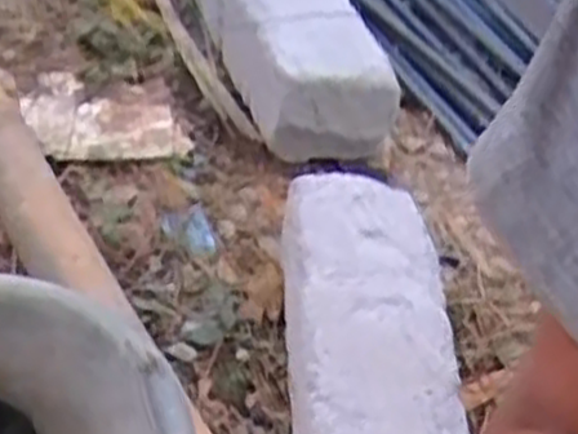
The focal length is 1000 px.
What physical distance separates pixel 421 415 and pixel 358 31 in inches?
13.69

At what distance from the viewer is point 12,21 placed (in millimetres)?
995

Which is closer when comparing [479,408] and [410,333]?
[410,333]

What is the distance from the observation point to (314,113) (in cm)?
79.6

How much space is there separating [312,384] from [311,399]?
11mm

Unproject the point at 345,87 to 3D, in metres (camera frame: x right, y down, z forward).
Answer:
(0.045, -0.105, 0.807)

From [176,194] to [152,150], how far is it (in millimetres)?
51

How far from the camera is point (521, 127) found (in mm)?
346

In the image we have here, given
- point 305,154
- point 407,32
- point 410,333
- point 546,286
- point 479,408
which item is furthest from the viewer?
point 407,32

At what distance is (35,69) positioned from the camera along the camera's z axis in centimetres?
94.4

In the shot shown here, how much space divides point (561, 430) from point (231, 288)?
44.3 cm

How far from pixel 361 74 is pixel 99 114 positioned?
25.2 cm

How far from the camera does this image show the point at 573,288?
337mm

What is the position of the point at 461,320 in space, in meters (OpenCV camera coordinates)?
(0.136, 0.082, 0.790)

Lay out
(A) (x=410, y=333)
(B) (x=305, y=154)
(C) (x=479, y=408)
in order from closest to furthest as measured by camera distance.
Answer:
(A) (x=410, y=333) → (C) (x=479, y=408) → (B) (x=305, y=154)

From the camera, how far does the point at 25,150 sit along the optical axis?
846 mm

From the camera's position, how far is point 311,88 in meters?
0.803

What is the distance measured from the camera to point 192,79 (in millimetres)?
944

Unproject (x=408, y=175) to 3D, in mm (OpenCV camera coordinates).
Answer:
(109, -38, 913)

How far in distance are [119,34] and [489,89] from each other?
1.223ft

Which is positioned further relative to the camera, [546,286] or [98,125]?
[98,125]

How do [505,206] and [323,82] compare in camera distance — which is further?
[323,82]

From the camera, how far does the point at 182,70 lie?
0.949 metres
